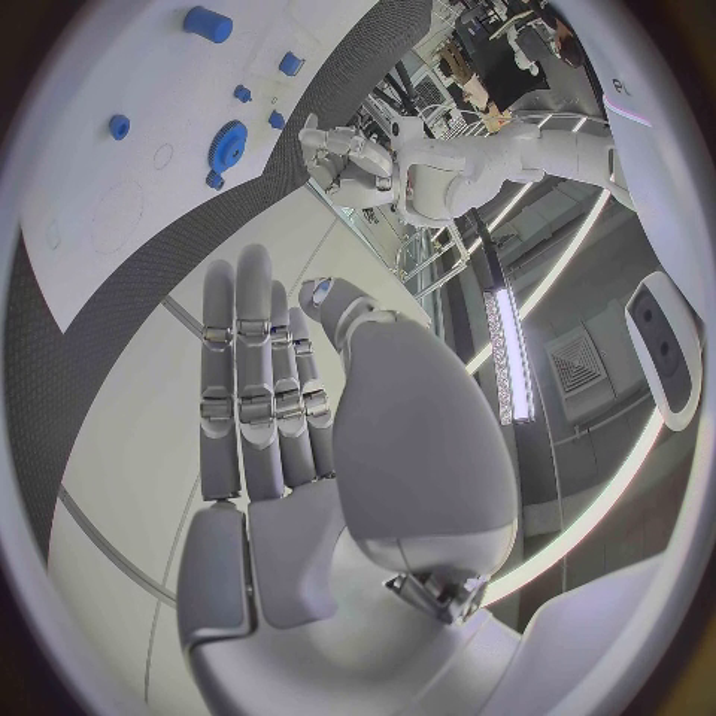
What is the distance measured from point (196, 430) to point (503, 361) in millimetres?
1432

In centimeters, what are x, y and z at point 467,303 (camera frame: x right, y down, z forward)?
(139.6, -51.6, 213.9)

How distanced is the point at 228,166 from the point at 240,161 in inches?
2.44

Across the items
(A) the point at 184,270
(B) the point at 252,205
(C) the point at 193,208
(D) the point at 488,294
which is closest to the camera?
(C) the point at 193,208

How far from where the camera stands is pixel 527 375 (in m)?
0.434

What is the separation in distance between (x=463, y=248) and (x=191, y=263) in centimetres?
132.6

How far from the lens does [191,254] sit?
0.285m

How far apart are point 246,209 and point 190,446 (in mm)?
1105

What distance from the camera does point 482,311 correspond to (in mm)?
1968

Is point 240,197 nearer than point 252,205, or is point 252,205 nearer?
point 240,197

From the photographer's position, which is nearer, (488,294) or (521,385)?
(521,385)

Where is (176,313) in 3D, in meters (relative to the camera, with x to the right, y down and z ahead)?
(-0.934, -0.186, 0.828)

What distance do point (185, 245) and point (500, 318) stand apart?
2.610 ft

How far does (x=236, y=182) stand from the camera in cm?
26.9

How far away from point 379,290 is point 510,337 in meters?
0.829

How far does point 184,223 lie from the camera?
21.1 cm

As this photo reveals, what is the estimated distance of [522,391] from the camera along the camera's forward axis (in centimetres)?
43.8

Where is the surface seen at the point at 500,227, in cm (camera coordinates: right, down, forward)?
(218.3, -152.1, 222.2)

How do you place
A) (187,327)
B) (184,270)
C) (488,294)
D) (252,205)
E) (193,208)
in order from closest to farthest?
(193,208), (184,270), (252,205), (488,294), (187,327)

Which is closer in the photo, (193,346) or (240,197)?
(240,197)

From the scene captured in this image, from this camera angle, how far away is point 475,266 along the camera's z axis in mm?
2228

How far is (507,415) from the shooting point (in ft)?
1.498

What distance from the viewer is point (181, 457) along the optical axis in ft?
2.862
